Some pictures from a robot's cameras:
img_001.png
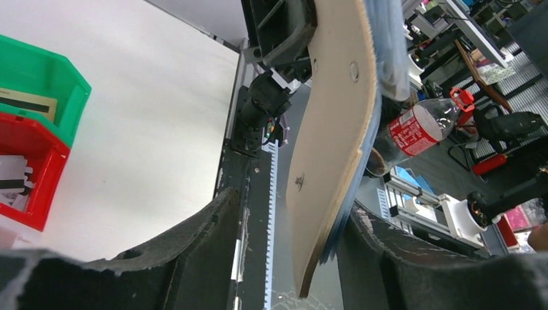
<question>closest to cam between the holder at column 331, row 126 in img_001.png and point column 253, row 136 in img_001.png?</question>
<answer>holder at column 331, row 126 in img_001.png</answer>
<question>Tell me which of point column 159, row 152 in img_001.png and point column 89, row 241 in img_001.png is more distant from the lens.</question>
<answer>point column 159, row 152 in img_001.png</answer>
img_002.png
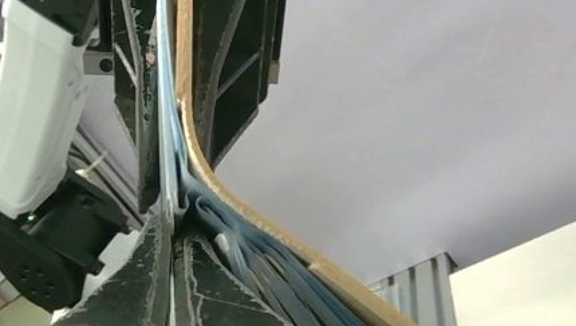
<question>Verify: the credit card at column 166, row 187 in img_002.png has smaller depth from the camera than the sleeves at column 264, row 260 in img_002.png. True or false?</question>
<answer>False</answer>
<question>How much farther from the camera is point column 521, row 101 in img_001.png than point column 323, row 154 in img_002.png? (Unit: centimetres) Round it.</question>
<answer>294</answer>
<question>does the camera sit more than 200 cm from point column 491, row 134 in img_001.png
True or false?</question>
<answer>True</answer>
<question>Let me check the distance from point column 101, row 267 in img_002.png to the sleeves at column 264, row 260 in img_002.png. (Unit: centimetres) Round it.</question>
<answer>34</answer>
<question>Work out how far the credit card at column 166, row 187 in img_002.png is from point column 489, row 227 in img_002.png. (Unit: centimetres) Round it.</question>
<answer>64</answer>
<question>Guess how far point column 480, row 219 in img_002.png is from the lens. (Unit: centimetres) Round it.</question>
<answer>73</answer>
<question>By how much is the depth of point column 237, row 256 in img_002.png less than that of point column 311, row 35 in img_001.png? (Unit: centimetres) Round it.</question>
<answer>2</answer>
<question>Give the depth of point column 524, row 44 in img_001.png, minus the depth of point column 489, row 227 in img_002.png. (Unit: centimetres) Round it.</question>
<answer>291</answer>
